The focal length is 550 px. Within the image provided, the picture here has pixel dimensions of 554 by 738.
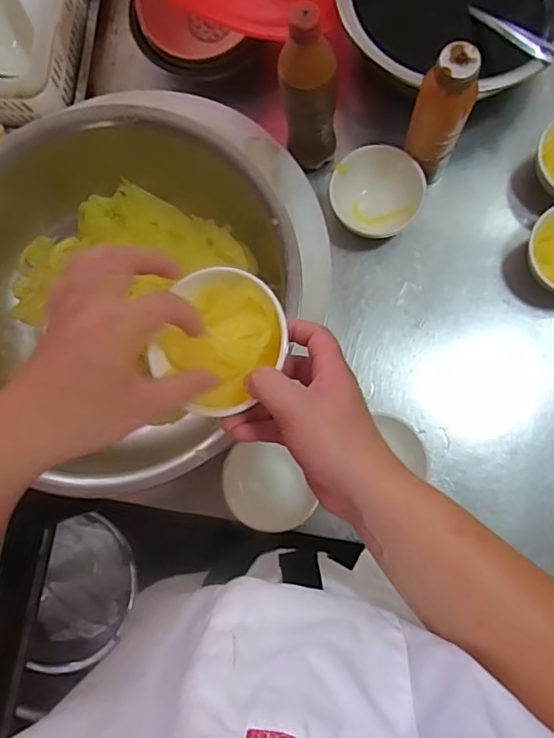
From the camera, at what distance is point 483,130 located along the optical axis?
0.730 metres

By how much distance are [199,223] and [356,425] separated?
0.361 m

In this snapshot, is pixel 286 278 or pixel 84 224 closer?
pixel 286 278

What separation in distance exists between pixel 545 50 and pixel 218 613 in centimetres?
68.0

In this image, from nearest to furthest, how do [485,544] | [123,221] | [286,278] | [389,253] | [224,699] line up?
[224,699] < [485,544] < [286,278] < [123,221] < [389,253]

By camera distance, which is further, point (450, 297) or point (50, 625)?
point (50, 625)

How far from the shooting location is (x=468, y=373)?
2.237 feet

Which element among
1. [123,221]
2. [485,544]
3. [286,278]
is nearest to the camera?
[485,544]

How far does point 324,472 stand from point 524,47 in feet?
1.878

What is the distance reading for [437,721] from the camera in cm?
28.1

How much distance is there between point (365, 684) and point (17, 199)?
0.652 metres

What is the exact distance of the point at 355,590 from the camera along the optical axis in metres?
0.449

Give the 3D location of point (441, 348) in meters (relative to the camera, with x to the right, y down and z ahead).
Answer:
(0.203, -0.026, 0.685)

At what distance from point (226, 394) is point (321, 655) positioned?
186 mm

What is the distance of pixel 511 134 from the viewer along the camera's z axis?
0.714 m

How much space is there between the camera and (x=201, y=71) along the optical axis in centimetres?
71.1

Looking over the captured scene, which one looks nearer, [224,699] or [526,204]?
[224,699]

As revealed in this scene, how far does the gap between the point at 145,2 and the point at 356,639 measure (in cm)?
76.6

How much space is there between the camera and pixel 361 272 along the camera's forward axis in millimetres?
706

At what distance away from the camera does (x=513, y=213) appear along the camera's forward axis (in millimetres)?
699

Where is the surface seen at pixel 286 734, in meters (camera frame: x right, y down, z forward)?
(0.004, 0.171, 0.259)

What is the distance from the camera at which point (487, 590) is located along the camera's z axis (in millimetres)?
328

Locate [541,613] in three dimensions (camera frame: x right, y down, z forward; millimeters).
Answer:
(153, 142, 321)
